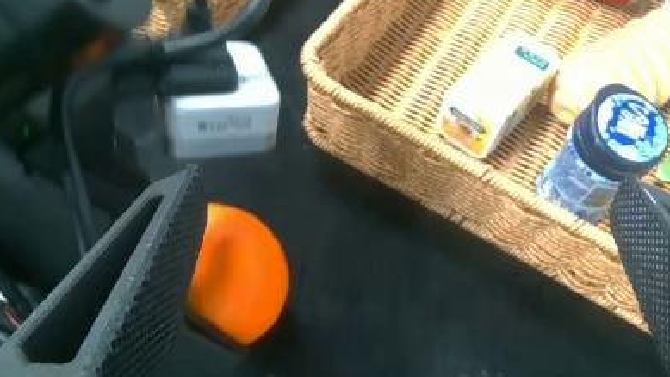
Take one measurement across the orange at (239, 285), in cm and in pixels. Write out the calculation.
Physical size: about 6.2 cm
Opposite edges: (227, 340), (255, 216)
Size in the image = sqrt((255 - 227)^2 + (340 - 216)^2) = 127 px
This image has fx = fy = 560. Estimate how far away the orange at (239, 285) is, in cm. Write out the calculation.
Distance = focal length * physical size / size in the image = 560 * 6.2 / 127 = 27.3 cm
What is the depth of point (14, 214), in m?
0.193
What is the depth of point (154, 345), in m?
0.099
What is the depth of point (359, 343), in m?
0.329
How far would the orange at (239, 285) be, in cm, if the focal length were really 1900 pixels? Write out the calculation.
Distance = focal length * physical size / size in the image = 1900 * 6.2 / 127 = 92.8 cm
